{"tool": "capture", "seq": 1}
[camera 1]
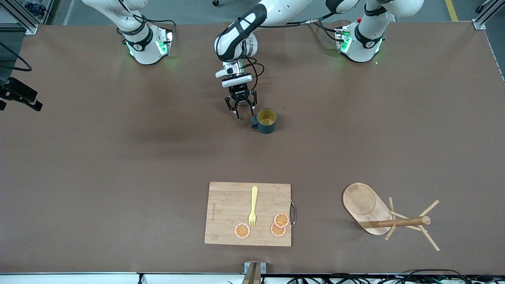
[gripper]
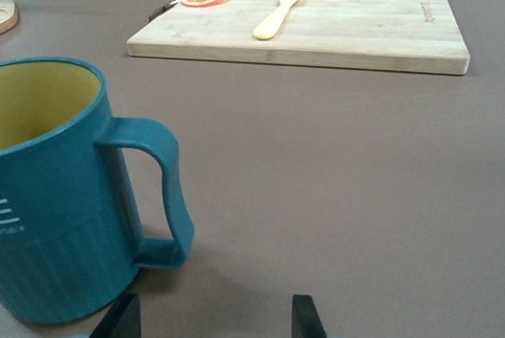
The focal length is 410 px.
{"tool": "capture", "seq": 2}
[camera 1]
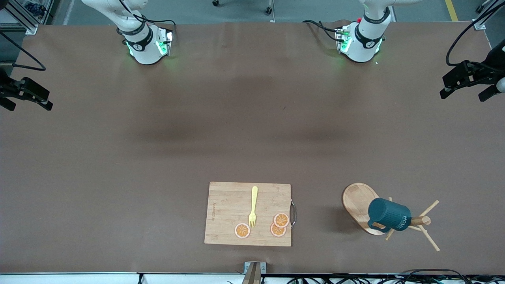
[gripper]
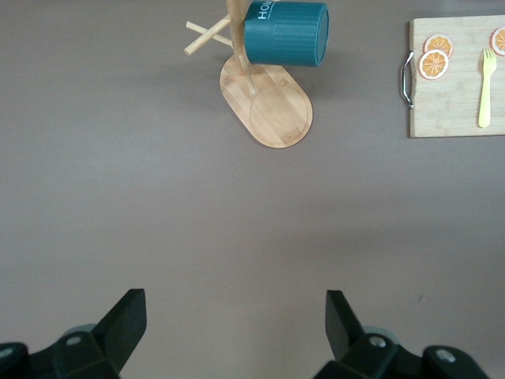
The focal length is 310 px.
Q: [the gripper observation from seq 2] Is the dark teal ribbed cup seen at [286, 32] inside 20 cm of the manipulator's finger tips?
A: no
